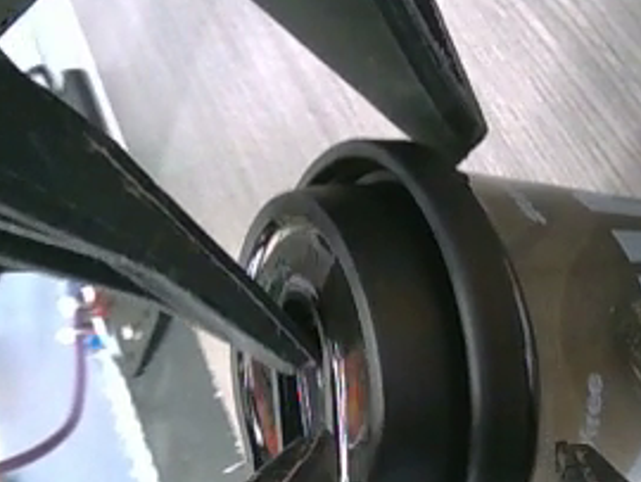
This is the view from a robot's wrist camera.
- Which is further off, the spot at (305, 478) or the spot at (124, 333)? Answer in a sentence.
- That's the spot at (124, 333).
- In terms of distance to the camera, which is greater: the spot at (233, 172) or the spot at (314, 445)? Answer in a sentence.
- The spot at (233, 172), it's more distant.
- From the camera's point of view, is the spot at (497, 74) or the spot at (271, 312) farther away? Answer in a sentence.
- The farther one is the spot at (497, 74).
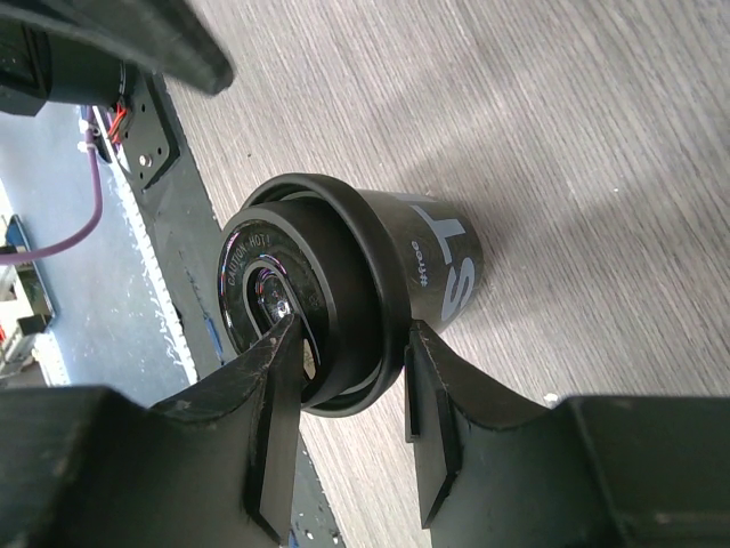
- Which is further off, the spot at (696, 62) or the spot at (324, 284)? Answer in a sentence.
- That's the spot at (696, 62).
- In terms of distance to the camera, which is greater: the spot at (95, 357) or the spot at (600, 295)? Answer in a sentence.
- The spot at (95, 357), it's more distant.
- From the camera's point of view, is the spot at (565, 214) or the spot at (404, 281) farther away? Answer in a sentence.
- The farther one is the spot at (565, 214).
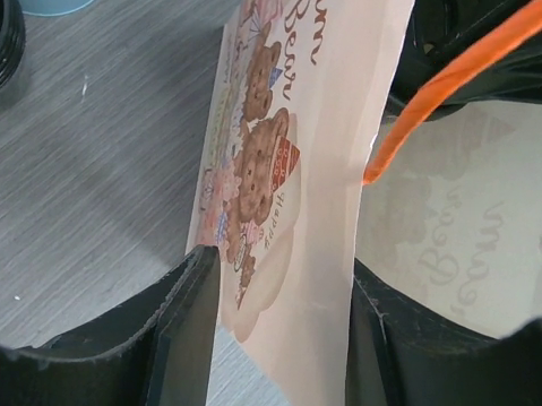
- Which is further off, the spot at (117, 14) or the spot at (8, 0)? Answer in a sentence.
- That's the spot at (117, 14).
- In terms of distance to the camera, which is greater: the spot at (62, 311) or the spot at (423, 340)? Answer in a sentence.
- The spot at (62, 311), it's more distant.
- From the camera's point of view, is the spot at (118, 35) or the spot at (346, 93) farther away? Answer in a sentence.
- The farther one is the spot at (118, 35).
